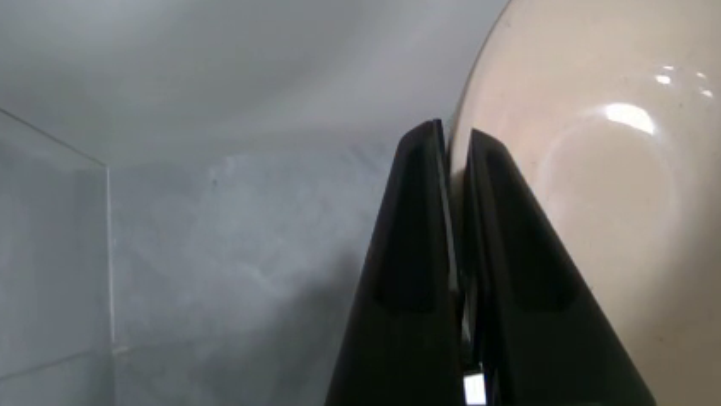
Between pixel (334, 132) and the bowl at (720, 181), the more distant from the lens is pixel (334, 132).
Of pixel (273, 236) and pixel (674, 11), nearest the camera position is pixel (674, 11).
Pixel (650, 115) is at a depth of 6.3 inches.
In terms of distance to the camera, between pixel (150, 326) and pixel (132, 140) the larger belongs to pixel (150, 326).
From pixel (150, 326) to the bowl at (720, 181) it is 27.6 inches.
The camera sees pixel (696, 166) at a depth of 6.5 inches.
From pixel (650, 115) to pixel (334, 132) it is 18.9 inches.
